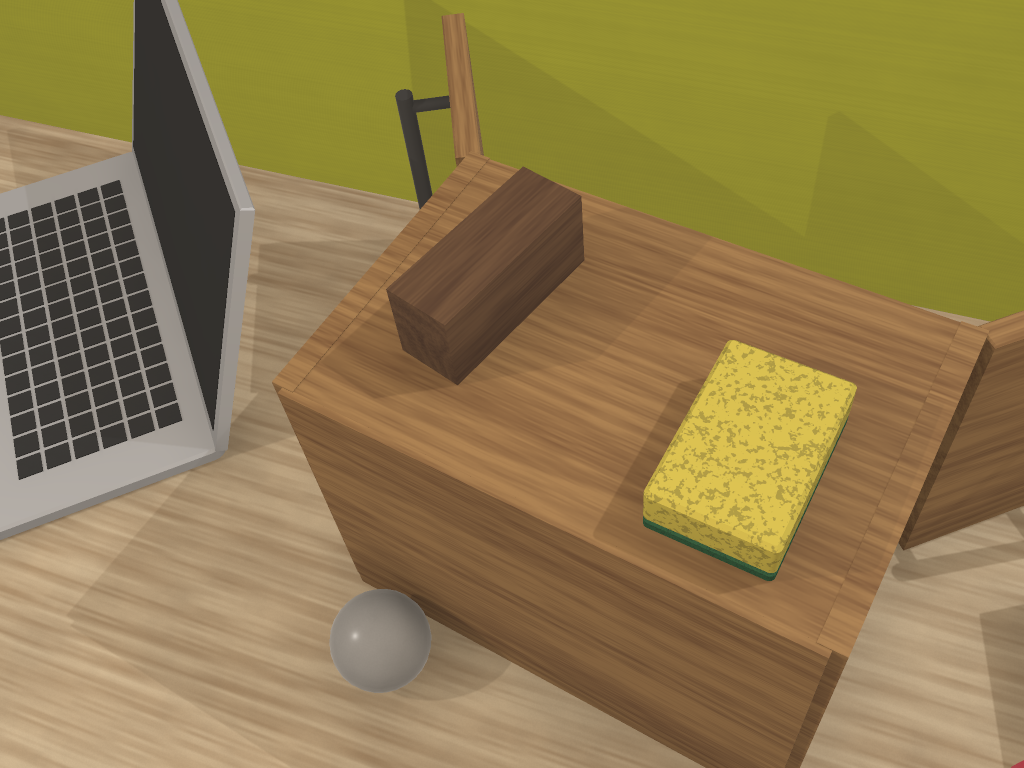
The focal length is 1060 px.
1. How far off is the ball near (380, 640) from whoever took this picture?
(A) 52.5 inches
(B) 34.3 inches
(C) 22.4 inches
C
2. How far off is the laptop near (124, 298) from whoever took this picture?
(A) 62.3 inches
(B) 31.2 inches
B
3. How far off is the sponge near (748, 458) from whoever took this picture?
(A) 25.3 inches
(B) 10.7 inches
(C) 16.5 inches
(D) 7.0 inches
C
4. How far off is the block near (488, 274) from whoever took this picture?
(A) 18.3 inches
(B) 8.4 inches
A
